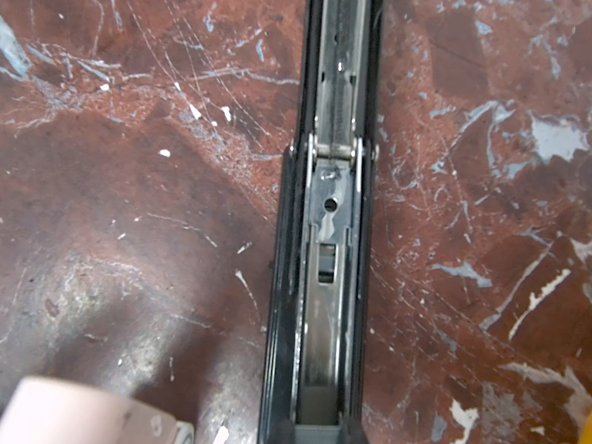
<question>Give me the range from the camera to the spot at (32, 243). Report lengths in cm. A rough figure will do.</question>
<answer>Approx. 14 centimetres.</answer>
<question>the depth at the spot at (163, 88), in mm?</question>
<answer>Approx. 136 millimetres.</answer>
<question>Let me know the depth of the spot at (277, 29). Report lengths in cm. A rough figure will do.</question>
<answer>Approx. 13 centimetres.</answer>
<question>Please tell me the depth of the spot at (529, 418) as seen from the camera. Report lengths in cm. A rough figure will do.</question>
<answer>Approx. 13 centimetres.</answer>
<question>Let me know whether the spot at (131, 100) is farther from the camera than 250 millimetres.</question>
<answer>No.</answer>
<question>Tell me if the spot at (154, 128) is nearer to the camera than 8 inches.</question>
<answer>Yes.</answer>
